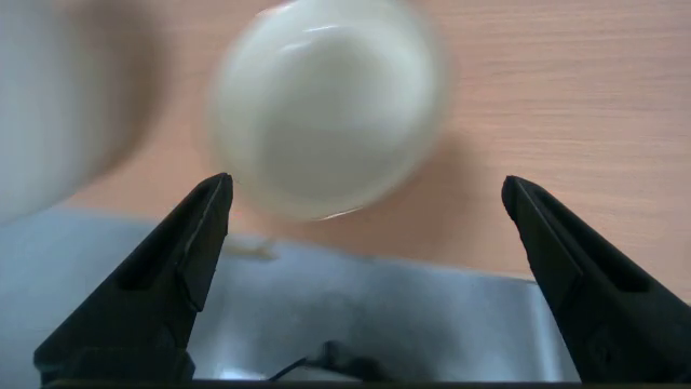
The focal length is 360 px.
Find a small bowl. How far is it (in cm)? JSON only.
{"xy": [323, 108], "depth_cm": 24.5}
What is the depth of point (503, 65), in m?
0.23
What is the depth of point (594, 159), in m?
0.19
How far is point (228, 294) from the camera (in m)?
1.07
